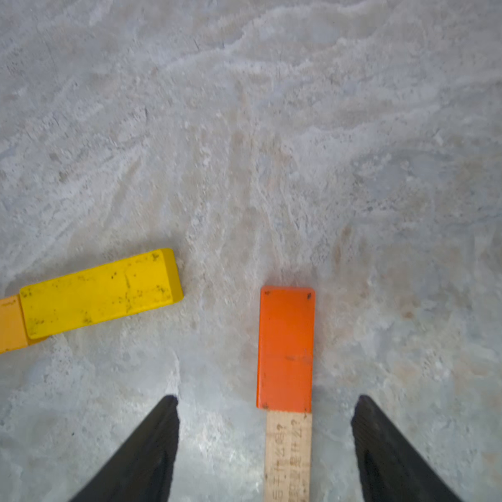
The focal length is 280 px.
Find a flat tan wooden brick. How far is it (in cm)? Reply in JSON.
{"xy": [287, 457], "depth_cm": 14.9}
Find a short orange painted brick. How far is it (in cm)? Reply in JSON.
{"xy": [285, 348], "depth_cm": 15.0}
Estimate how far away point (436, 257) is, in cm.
15.8
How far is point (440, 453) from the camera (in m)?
0.16
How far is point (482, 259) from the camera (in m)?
0.16
